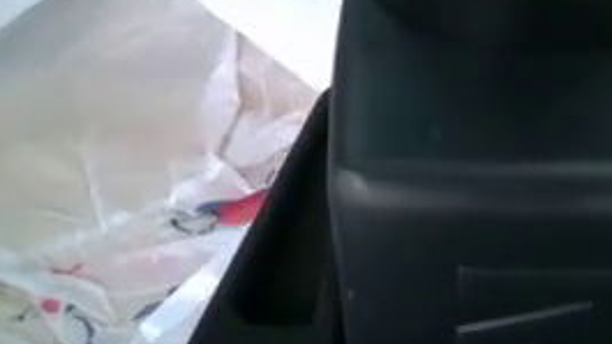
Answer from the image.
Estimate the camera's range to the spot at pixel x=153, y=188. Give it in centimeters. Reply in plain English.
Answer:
Along the camera's viewing axis, the spot at pixel x=153, y=188 is 34.2 centimeters out.
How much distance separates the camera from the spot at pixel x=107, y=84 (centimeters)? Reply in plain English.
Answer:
From the lens, the spot at pixel x=107, y=84 is about 39.7 centimeters away.
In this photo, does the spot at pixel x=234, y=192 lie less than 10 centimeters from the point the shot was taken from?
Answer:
no
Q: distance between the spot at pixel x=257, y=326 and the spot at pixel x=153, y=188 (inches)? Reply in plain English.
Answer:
The 3D distance between the spot at pixel x=257, y=326 and the spot at pixel x=153, y=188 comes to 10.5 inches.
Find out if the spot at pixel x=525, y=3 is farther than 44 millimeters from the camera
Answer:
yes
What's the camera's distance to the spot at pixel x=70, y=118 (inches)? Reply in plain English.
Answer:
Measured from the camera, the spot at pixel x=70, y=118 is 15.4 inches away.
